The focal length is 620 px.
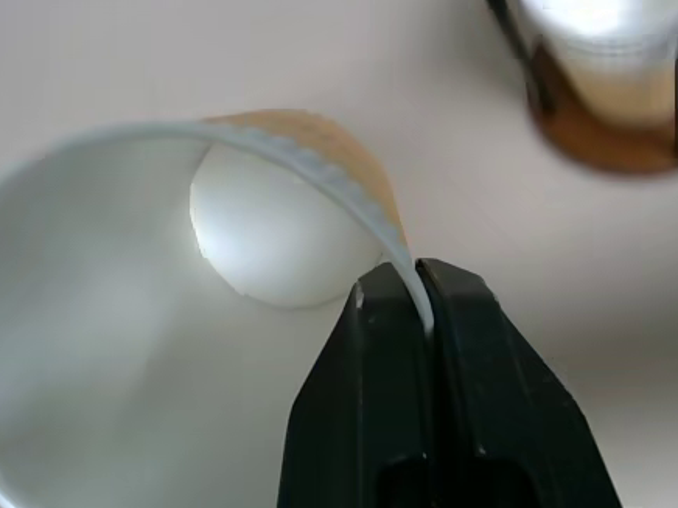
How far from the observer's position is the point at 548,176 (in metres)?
0.308

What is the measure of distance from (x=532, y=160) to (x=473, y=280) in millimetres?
252

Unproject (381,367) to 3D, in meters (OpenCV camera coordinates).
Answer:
(0.005, 0.012, 0.067)

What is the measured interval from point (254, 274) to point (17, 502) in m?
0.083

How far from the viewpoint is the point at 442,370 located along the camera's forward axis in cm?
6.9

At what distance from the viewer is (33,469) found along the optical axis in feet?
0.292

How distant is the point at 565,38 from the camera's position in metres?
0.198

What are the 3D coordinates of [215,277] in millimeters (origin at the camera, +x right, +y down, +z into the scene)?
(-31, 6, 156)

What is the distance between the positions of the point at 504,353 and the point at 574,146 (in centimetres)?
25.4

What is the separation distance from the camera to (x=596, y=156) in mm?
293

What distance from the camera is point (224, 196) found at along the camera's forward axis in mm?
152

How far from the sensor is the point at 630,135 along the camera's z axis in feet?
0.925

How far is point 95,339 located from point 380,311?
0.065 meters

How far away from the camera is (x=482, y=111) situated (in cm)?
32.4

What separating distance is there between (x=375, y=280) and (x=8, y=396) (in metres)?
0.057

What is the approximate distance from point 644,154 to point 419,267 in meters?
0.241

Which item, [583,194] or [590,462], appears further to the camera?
[583,194]

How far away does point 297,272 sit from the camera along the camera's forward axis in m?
0.158

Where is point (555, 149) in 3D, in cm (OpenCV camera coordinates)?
(11.0, -5.3, 30.8)
